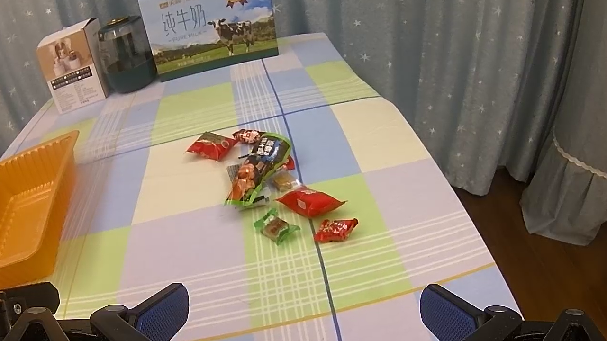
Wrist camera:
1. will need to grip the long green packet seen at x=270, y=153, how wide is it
34 mm.
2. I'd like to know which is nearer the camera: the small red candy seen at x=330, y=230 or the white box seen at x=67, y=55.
The small red candy.
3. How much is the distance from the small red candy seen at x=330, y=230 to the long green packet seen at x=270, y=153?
128 mm.
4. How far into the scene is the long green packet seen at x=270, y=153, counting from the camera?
424 mm.
